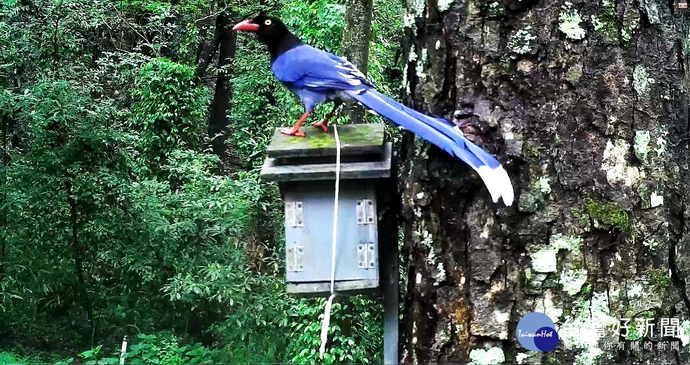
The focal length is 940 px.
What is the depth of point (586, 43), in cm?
175.3
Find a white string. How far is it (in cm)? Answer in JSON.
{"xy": [333, 248], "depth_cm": 187.4}
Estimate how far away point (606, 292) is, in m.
1.748
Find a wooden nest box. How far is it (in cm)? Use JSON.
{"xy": [318, 202], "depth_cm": 190.9}
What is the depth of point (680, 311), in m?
1.770
